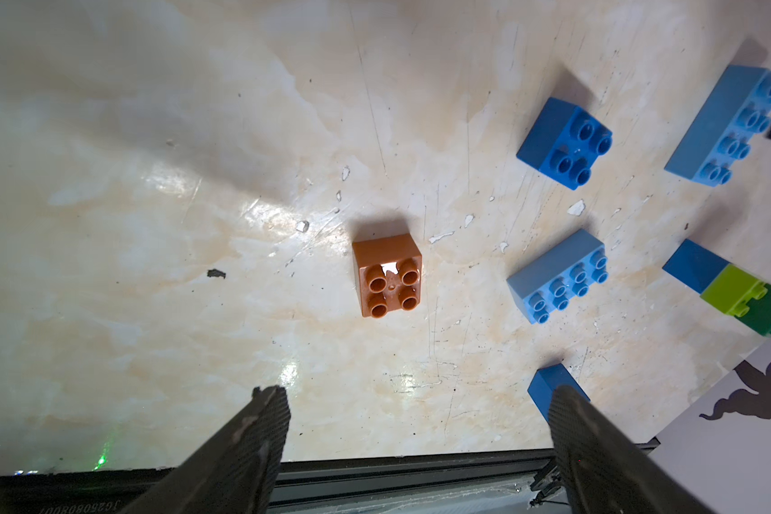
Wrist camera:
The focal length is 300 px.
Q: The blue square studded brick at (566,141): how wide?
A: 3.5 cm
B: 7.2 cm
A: A
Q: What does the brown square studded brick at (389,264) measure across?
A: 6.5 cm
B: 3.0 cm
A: B
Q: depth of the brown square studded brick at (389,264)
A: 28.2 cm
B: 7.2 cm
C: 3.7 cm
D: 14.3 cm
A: D
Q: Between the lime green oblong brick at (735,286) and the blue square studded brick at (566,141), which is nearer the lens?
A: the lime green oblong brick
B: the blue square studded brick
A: B
